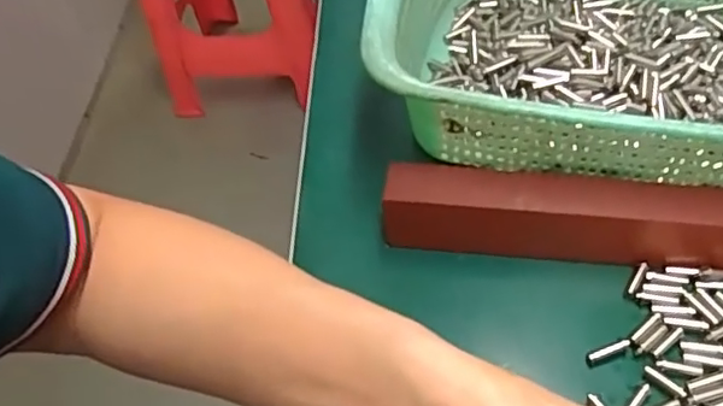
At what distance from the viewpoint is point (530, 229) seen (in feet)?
1.069

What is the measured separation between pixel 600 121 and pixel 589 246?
69 mm

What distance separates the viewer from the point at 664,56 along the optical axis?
376 millimetres

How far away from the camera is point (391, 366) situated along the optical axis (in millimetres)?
239

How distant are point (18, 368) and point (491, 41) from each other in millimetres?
550

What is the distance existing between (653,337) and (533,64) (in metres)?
0.172

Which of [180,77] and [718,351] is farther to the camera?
[180,77]

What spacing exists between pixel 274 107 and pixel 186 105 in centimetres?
18.5

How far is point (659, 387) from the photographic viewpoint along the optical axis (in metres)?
0.282

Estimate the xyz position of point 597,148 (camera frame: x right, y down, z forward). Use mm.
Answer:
(122, -28, 329)

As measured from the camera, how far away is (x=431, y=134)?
0.357m

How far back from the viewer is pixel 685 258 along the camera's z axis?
1.052 feet

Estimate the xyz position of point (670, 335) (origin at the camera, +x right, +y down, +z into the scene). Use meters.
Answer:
(0.147, 0.063, 0.296)

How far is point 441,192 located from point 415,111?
47 mm

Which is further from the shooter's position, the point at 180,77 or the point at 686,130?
the point at 180,77

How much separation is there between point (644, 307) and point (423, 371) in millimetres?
144

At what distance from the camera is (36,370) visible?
2.358 ft

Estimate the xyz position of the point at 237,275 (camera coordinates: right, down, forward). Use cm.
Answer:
(-4.7, 3.0, 29.3)

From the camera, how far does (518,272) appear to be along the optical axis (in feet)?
1.098

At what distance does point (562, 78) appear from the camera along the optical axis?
0.370 m
